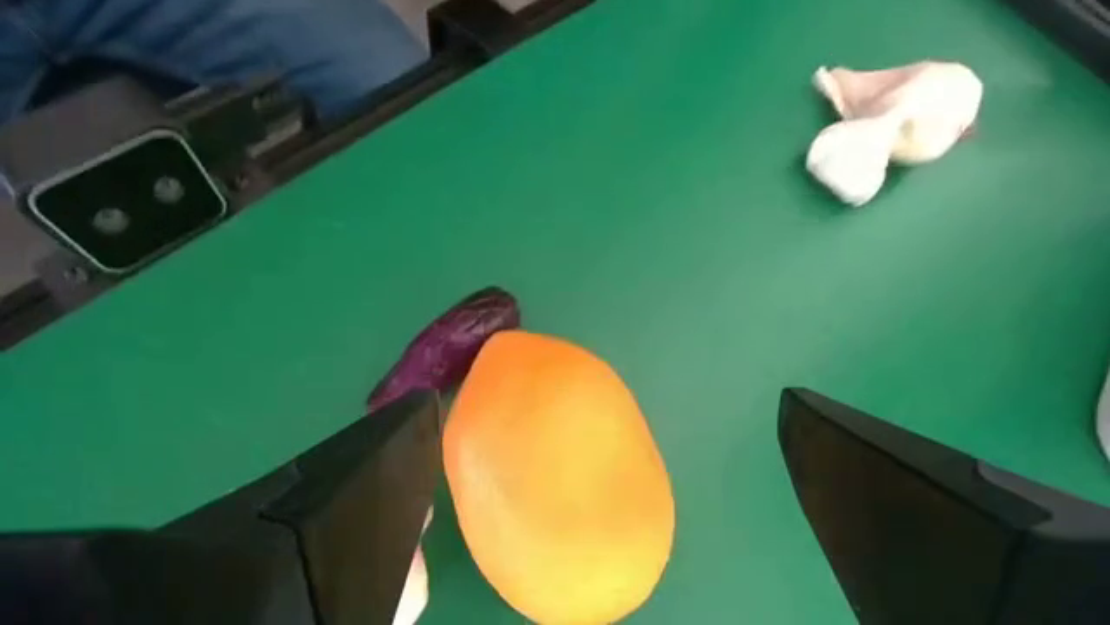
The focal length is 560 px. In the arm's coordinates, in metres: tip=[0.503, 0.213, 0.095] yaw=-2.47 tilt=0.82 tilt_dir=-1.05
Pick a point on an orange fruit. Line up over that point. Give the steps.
Orange fruit: at (559, 476)
Going straight down, the gripper lands at: (581, 441)
Error right in the image ≈ -0.005 m
Error up in the image ≈ -0.008 m
Image right, in the arm's axes = (cos(yaw), sin(yaw)) = (cos(-2.47), sin(-2.47)) = (-0.783, -0.622)
Image up, in the arm's axes = (-sin(yaw), cos(yaw)) = (0.622, -0.783)
Move = error right × image right + error up × image up = -0.005 × (-0.783, -0.622) + (-0.008) × (0.622, -0.783) = (-0.001, 0.009) m
New position = tip + move = (0.503, 0.213) + (-0.001, 0.009) = (0.502, 0.222) m
Distance to move = √((-0.001)² + 0.009²) = 0.009 m
Lined up to begin with (within 0.02 m)? 0.009 < 0.02, so yes
